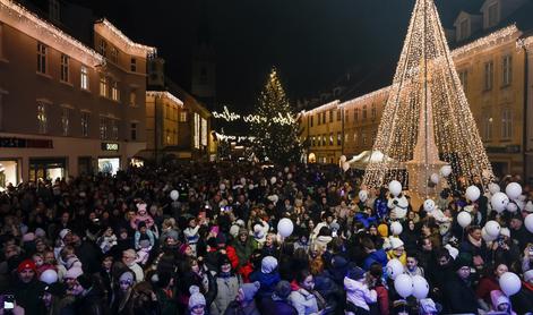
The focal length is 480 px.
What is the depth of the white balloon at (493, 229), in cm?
821.1
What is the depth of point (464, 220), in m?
9.688
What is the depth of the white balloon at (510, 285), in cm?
568.6
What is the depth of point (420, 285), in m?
5.621
